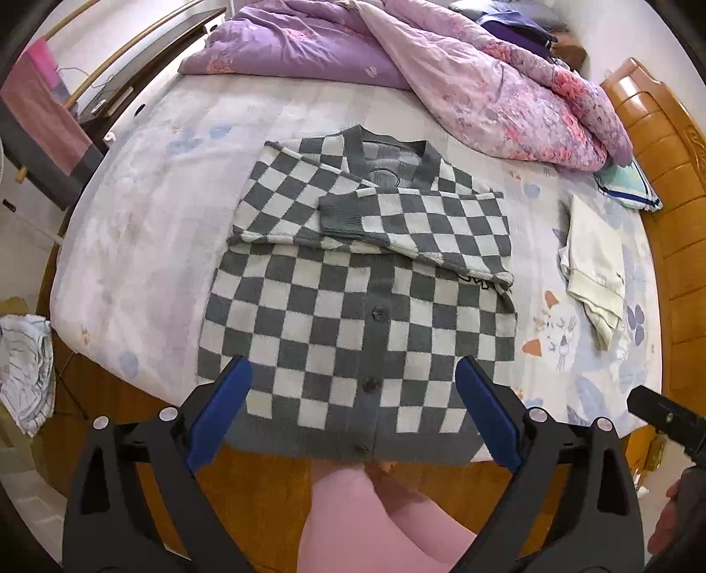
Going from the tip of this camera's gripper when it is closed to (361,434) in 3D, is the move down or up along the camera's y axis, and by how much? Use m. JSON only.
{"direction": "down", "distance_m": 0.216}

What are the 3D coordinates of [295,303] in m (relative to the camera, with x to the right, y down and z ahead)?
(-0.101, 0.030, 0.459)

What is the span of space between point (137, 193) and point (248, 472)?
1086 millimetres

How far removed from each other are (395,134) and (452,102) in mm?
198

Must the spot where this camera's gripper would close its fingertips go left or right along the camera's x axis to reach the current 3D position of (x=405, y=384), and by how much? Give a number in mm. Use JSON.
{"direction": "right", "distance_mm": 88}

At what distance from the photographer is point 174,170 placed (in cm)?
50.2

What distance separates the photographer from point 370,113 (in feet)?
1.96

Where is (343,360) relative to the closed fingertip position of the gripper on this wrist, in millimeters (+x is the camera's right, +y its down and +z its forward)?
(-18, 90, 311)

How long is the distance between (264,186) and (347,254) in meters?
0.22

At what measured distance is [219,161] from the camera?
1.697ft

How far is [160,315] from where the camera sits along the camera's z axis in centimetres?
43.1

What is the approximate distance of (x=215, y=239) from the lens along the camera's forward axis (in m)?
0.47

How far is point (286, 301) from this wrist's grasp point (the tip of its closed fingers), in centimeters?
34.7

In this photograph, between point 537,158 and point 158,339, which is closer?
point 158,339

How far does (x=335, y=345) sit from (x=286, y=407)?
0.445ft

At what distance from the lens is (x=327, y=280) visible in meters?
0.47

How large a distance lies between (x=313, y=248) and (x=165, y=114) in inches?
26.77

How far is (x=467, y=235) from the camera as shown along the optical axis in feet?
1.72

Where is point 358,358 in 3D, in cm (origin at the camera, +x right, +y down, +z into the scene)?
(0.7, 12.2, 44.4)

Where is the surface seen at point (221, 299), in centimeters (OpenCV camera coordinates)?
(-23.8, 2.6, 44.7)

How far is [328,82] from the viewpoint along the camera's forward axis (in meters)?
0.62

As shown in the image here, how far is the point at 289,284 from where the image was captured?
46.5 cm

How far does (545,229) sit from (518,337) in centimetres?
30.2

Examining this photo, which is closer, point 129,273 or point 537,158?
point 129,273
